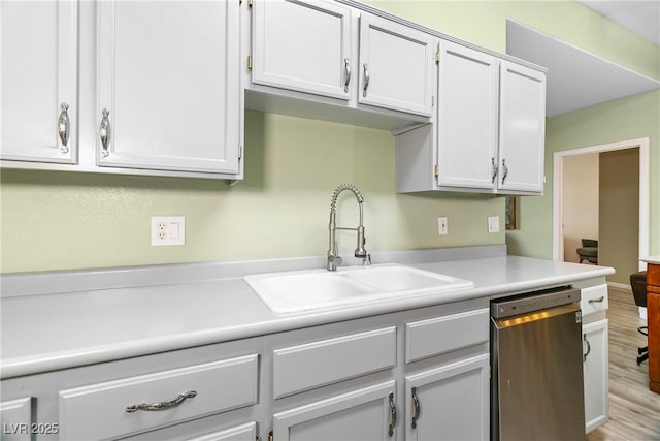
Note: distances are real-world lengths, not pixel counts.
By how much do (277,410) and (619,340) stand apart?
3.63m

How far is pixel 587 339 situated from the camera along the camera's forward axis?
1.71m

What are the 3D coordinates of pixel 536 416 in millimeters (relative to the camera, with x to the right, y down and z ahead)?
(923, 875, 1424)

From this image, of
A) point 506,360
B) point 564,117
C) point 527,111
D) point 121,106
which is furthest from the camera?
point 564,117

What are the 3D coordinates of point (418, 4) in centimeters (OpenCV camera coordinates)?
(54, -131, 193)

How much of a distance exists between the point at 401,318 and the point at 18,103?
137 cm

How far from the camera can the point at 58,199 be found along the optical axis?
119cm

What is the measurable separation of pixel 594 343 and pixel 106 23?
2629mm

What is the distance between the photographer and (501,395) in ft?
4.39

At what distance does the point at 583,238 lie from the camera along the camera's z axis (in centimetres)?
659

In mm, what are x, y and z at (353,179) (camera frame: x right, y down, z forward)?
(132, -234, 1810)

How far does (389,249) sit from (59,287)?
1.54 metres

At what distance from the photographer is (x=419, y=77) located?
160cm

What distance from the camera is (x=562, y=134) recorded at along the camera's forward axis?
15.1ft

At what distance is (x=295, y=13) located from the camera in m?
1.31

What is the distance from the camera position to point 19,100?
93cm

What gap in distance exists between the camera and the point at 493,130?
6.06 ft

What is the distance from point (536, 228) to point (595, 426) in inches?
133

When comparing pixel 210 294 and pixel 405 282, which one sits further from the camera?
pixel 405 282

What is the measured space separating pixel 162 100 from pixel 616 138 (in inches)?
202

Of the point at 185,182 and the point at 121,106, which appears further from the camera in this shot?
the point at 185,182

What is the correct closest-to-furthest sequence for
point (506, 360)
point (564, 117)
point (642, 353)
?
point (506, 360), point (642, 353), point (564, 117)

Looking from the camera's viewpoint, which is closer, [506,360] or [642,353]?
[506,360]
